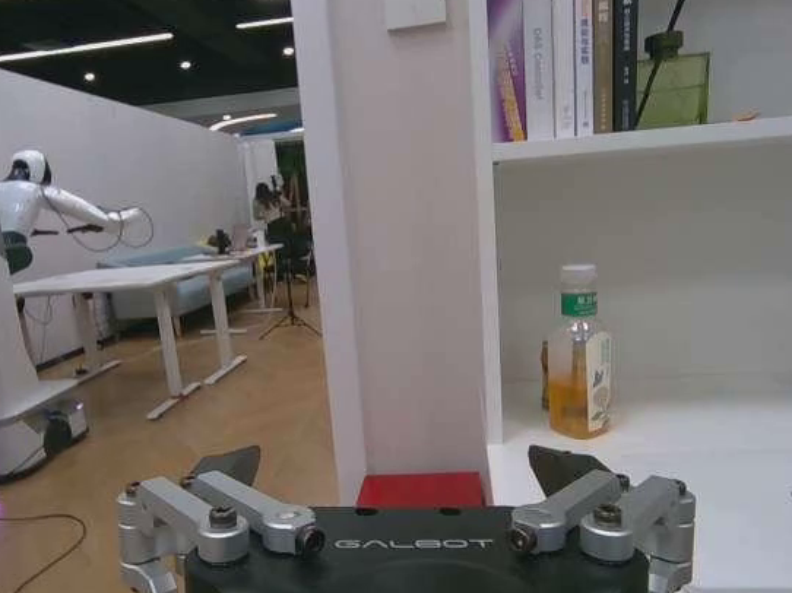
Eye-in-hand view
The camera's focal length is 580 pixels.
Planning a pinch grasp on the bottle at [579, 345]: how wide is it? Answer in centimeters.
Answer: 7.0 cm.
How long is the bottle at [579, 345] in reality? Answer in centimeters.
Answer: 20.3 cm.
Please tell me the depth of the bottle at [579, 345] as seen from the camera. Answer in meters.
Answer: 0.656 m.
